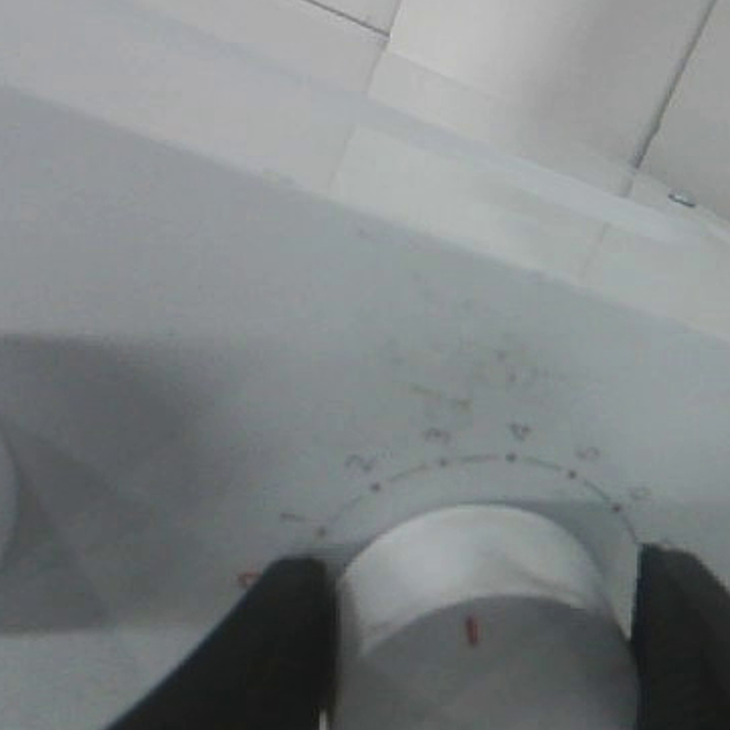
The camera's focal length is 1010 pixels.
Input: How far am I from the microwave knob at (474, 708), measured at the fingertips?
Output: ~0.010 m
